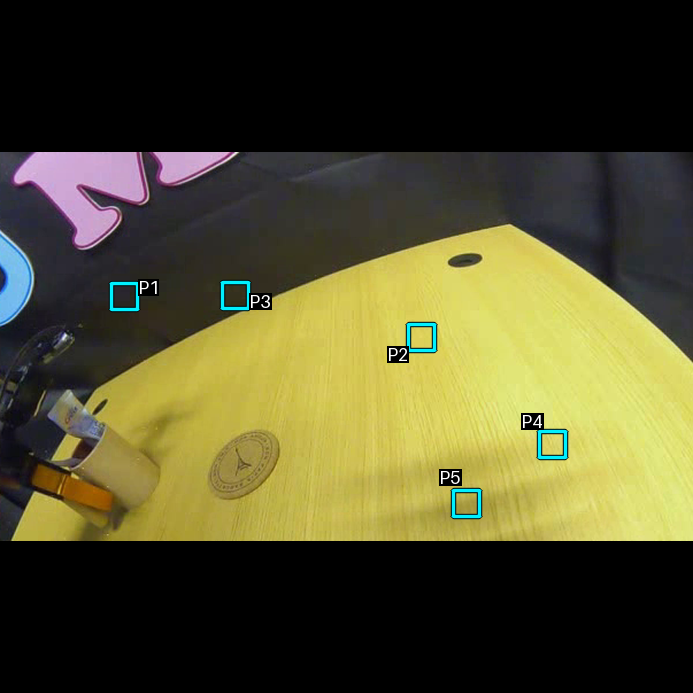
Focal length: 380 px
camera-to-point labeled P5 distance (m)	0.227
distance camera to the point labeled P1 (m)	0.674
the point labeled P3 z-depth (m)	0.727
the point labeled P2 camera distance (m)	0.428
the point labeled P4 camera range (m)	0.237
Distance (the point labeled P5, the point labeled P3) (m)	0.639
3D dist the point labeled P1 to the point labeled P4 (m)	0.782
